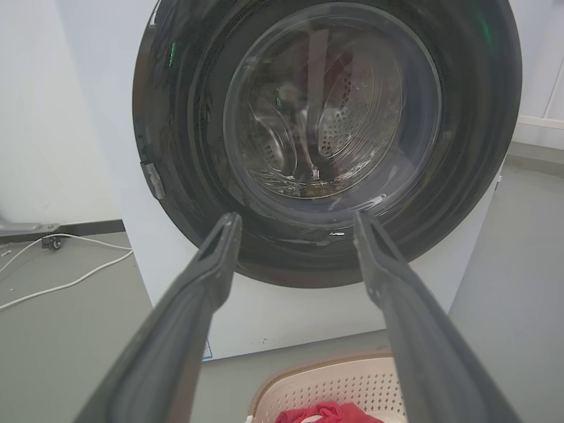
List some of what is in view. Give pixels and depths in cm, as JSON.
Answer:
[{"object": "basket", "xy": [329, 382], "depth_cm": 47.5}]

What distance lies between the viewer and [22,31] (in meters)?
0.749

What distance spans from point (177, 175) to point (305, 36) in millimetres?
237

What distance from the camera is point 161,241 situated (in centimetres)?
44.4

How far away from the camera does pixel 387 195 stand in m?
0.466

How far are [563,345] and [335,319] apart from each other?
51.7 centimetres

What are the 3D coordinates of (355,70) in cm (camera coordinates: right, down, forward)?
(10.4, -20.1, 39.4)

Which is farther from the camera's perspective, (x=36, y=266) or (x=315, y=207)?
(x=36, y=266)

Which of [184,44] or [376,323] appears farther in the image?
[376,323]

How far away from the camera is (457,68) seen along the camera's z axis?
34.3cm

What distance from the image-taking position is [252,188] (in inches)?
17.16

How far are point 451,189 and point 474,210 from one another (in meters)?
0.126

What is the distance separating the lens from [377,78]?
399mm

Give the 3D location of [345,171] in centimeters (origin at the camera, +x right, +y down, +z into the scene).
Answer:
(10.9, -6.8, 48.5)

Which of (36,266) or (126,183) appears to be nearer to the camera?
(126,183)

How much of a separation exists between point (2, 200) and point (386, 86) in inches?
48.58

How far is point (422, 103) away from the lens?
394mm

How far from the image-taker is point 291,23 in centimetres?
32.8
